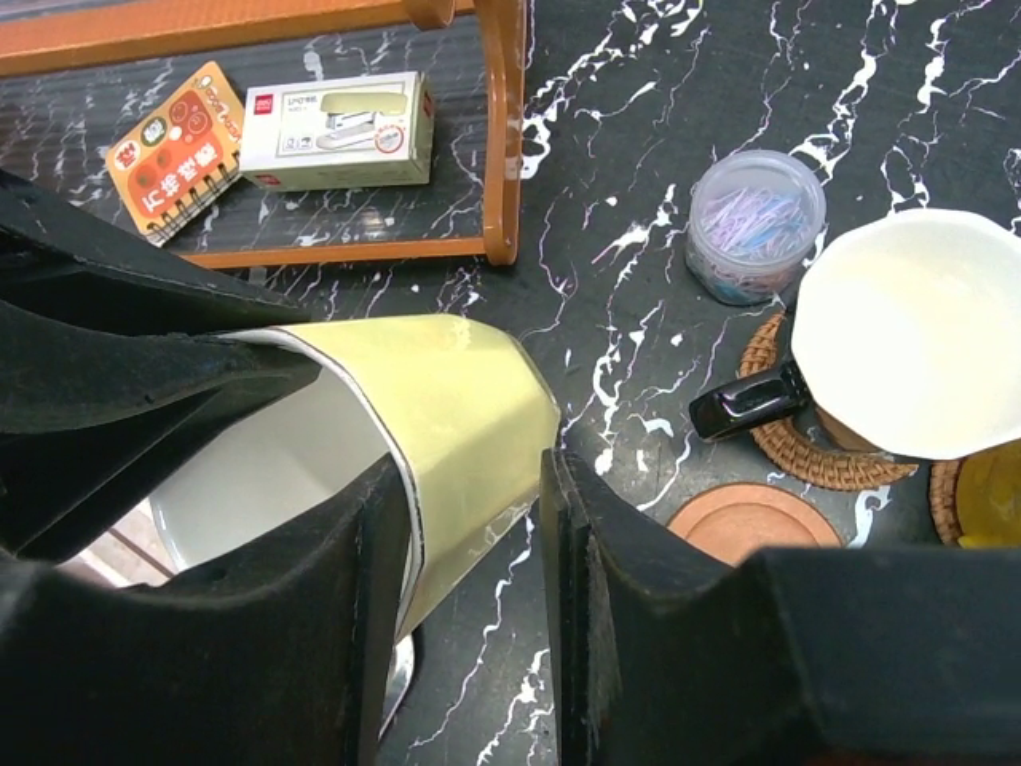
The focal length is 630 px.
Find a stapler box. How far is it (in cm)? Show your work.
Location: (335, 131)
Edge pixels: (241, 139), (433, 126)
Apparent span = √((433 − 241)² + (139 − 126)²) = 192 px
Actual span ≈ 11.6 cm
Depth = focal length × actual span ÷ apparent span = 630 × 11.6 ÷ 192 = 38.1 cm
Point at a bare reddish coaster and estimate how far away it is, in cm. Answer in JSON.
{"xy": [750, 519], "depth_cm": 30.8}
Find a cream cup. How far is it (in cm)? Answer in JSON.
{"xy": [918, 327], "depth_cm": 20.7}
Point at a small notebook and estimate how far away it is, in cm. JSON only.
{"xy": [176, 128], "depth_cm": 41.5}
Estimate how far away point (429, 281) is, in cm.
37.7
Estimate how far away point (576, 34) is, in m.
0.389
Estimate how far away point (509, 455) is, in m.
0.165
